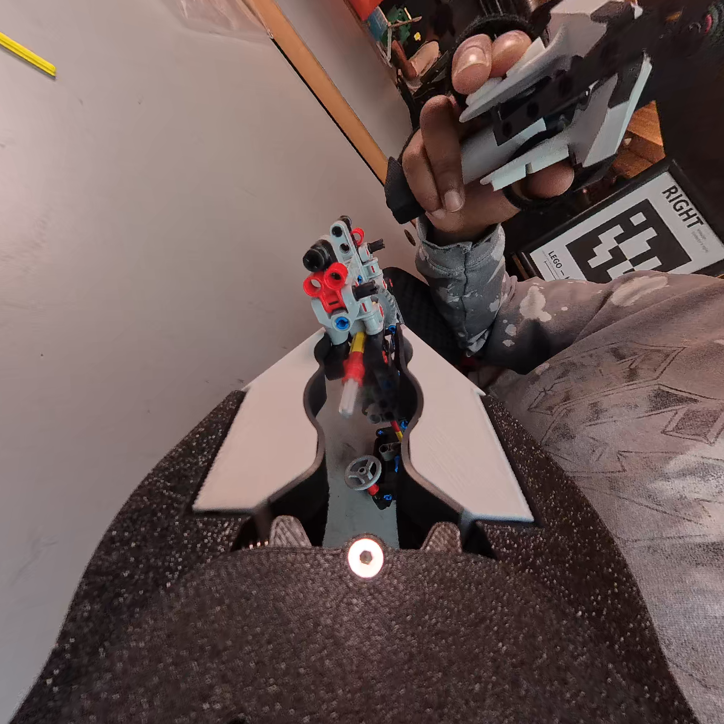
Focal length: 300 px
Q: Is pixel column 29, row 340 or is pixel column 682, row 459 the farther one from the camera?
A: pixel column 682, row 459
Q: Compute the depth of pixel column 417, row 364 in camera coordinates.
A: 4.2in
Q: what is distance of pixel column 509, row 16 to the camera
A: 5.6in
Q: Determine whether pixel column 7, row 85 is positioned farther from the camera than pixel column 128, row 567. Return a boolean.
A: true
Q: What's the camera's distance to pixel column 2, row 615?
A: 3.2in
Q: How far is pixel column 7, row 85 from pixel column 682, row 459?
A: 17.7in
